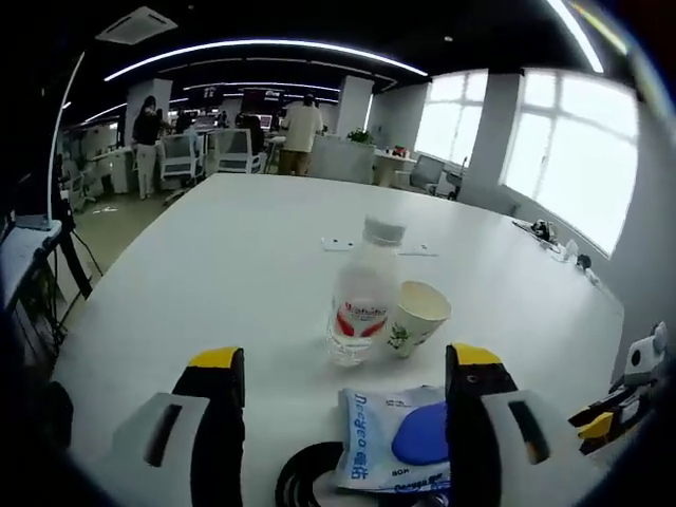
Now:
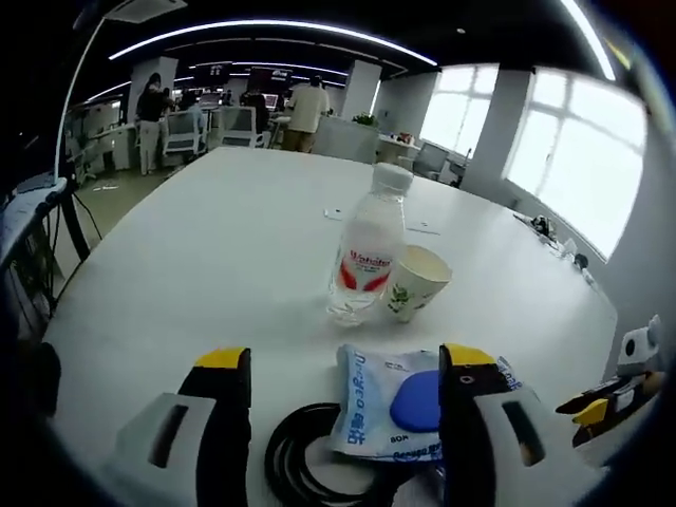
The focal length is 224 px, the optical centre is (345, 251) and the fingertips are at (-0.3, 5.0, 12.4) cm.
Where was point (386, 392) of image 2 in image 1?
[387, 429]
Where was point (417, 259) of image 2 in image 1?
[414, 297]
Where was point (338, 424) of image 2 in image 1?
[341, 461]
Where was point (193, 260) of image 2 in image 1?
[193, 300]
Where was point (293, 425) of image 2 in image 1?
[300, 461]
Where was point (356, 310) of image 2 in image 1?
[355, 352]
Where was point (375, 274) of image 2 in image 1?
[371, 322]
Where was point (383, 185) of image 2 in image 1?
[375, 238]
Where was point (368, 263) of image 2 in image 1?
[363, 313]
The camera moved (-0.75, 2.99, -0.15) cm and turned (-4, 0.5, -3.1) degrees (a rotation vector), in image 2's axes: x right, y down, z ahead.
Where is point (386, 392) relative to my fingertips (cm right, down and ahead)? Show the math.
Match in image 1: (387, 429)
Lens distortion: too large to triangulate
Estimated depth: about 16.7 cm
Right of the camera: about 3.6 cm
Down from the camera: about 12.5 cm
From the fingertips = (right, down, depth) - fingertips = (3.6, 12.5, 16.7) - (-0.3, 5.0, 12.4) = (3.9, 7.5, 4.3) cm
Is that point where the fingertips would close? no
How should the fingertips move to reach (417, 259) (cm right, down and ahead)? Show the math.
Match in image 1: (414, 297)
Lens distortion: too large to triangulate
Estimated depth: about 26.0 cm
Right of the camera: about 8.8 cm
Down from the camera: about 1.0 cm
From the fingertips = (right, down, depth) - fingertips = (8.8, 1.0, 26.0) - (-0.3, 5.0, 12.4) = (9.1, -4.0, 13.6) cm
Is that point where the fingertips would close? no
